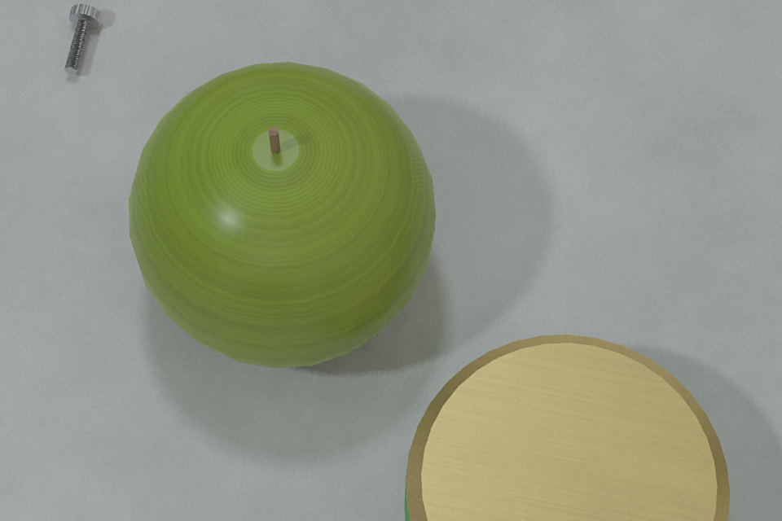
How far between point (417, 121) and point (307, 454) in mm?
110

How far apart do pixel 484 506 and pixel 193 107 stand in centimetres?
12.9

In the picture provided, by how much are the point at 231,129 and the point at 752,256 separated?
0.17 meters

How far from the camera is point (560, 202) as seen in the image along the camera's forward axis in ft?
1.88

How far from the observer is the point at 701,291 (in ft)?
1.84

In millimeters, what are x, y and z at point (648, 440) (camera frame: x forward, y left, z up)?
(505, -67, -47)

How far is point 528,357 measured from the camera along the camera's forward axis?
1.689 feet

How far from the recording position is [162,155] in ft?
1.65

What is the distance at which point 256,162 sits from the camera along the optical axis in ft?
1.61

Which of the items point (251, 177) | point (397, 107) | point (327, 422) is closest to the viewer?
point (251, 177)

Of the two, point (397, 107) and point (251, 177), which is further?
point (397, 107)

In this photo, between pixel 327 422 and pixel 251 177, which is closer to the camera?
pixel 251 177

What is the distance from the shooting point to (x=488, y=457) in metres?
0.50

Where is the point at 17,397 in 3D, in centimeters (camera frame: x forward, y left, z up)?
(54.7, 10.6, -3.9)

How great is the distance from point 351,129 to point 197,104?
0.138 feet

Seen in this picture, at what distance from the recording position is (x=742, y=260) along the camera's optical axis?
56.5cm

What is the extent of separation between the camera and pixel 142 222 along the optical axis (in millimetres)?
507

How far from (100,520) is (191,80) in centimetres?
14.1

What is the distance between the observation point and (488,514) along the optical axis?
0.50 meters

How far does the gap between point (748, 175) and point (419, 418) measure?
0.12 meters

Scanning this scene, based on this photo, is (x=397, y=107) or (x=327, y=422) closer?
(x=327, y=422)

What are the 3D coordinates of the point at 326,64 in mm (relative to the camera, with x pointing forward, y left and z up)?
(591, 20, 60)

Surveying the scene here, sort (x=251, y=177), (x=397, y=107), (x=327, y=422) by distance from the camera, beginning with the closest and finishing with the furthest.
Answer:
(x=251, y=177) < (x=327, y=422) < (x=397, y=107)
